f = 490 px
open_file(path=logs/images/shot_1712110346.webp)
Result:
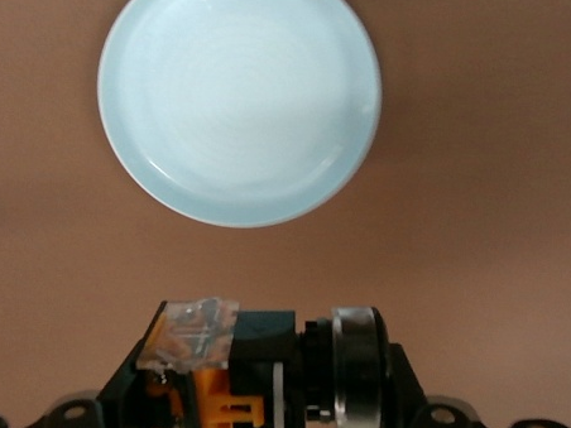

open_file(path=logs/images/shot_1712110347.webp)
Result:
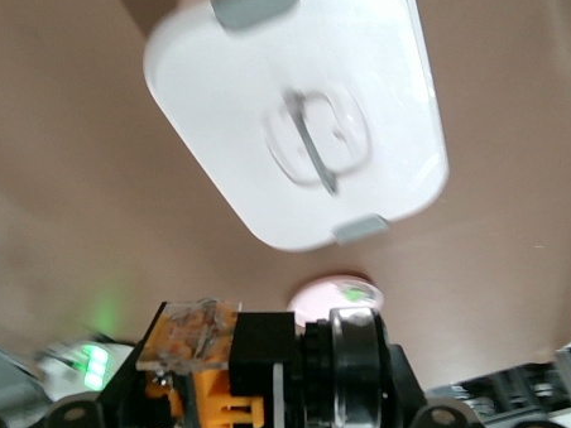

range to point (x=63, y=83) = 0.571 m
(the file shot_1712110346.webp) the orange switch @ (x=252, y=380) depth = 0.124 m
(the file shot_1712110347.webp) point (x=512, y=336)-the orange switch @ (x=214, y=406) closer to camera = The orange switch @ (x=214, y=406)
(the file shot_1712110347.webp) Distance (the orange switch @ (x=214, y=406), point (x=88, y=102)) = 0.549 m
